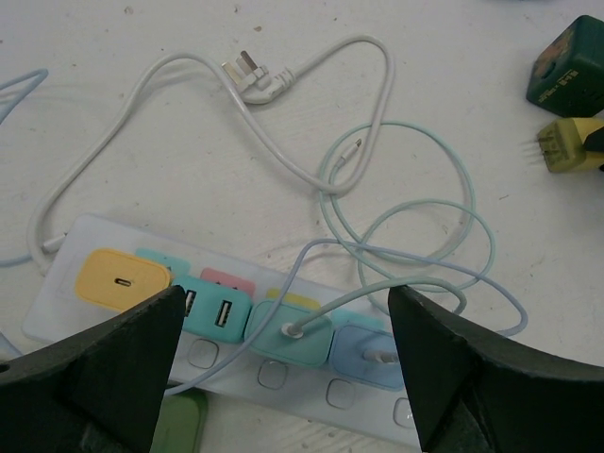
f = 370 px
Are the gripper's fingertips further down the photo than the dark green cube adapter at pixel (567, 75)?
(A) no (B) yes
B
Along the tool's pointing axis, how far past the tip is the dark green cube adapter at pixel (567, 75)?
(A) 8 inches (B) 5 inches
A
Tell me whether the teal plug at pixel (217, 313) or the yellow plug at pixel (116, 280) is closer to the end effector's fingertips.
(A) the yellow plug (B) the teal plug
B
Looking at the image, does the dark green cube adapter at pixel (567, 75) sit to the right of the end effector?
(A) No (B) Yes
B
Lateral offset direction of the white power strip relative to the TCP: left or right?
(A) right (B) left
A
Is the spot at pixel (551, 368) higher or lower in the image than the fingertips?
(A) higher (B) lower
B
